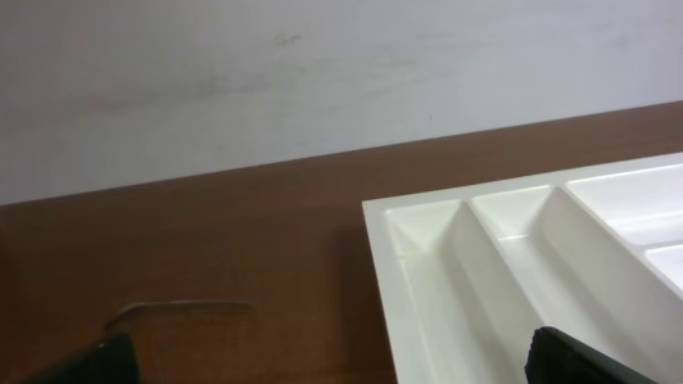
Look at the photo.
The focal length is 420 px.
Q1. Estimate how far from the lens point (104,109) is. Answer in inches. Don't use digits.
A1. twenty-three inches

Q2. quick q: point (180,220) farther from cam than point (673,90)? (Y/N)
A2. N

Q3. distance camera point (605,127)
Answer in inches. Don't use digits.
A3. twenty-three inches

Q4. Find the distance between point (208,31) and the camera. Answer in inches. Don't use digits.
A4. twenty-one inches

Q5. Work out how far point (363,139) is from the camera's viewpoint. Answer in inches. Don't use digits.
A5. twenty-four inches

